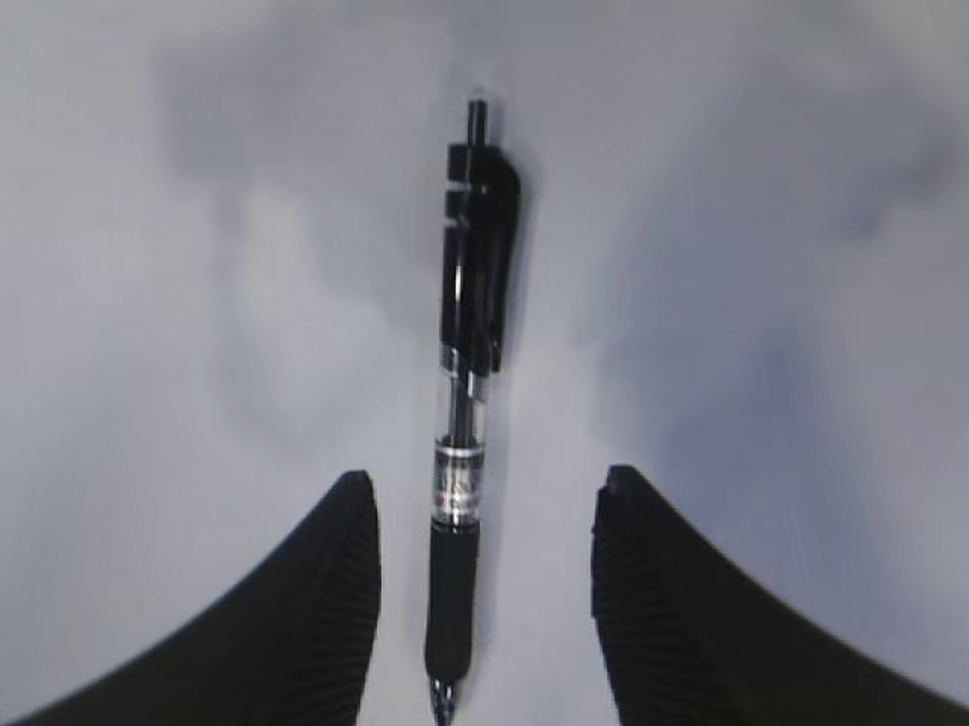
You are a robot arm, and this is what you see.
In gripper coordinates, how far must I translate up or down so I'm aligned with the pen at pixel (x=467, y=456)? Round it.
Down: 0.02m.

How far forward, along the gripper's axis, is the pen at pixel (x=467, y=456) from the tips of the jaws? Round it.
0.04m.

